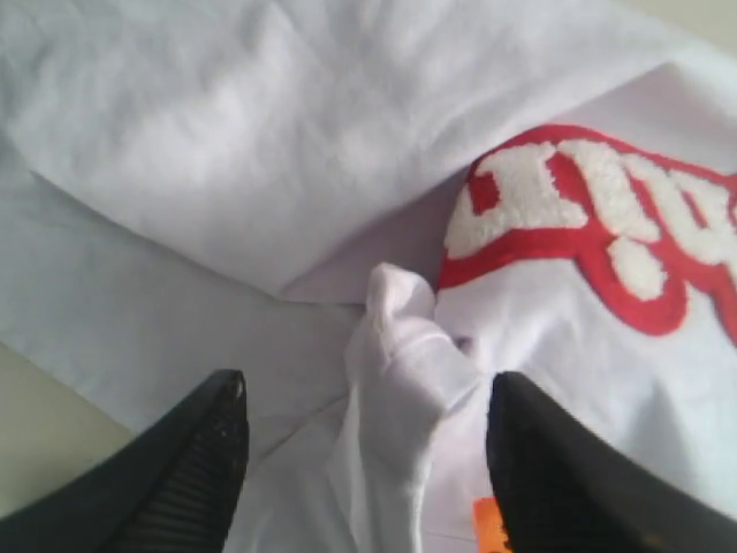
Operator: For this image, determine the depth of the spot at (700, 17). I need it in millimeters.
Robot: 247mm
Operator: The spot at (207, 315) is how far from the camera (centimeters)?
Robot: 25.3cm
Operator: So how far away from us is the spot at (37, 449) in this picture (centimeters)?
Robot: 25.6cm
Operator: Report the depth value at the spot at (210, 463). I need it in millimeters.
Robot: 94mm
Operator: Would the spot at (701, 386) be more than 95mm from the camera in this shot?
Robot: Yep
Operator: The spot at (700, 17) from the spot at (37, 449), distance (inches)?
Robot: 13.7in
